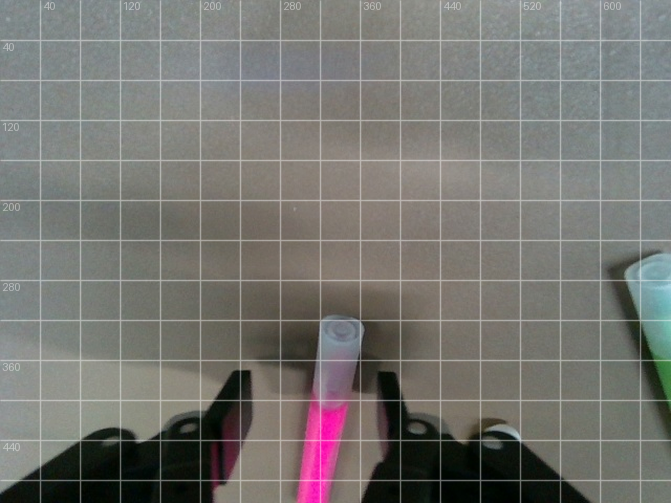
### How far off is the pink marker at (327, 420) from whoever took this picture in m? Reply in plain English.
The pink marker at (327, 420) lies at roughly 0.162 meters from the camera.

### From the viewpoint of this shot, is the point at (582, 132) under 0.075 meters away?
no

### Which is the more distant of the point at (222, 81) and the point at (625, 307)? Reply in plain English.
Comparing the point at (625, 307) and the point at (222, 81), the more distant object is the point at (625, 307).

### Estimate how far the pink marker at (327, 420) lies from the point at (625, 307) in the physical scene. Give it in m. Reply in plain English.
The distance of the point at (625, 307) from the pink marker at (327, 420) is about 0.115 meters.

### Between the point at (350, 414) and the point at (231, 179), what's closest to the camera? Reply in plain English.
Comparing how far the point at (350, 414) and the point at (231, 179) are from the camera, the nearer is the point at (231, 179).

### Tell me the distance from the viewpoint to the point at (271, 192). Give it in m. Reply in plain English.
The depth of the point at (271, 192) is 0.123 meters.

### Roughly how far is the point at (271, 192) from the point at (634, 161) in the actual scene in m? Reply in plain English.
As the crow flies, the point at (271, 192) to the point at (634, 161) is 0.102 meters.

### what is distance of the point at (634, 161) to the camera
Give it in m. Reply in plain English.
By my estimate, the point at (634, 161) is 0.110 meters from the camera.

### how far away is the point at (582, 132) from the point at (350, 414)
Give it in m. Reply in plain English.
The real-world distance between the point at (350, 414) and the point at (582, 132) is approximately 0.136 meters.

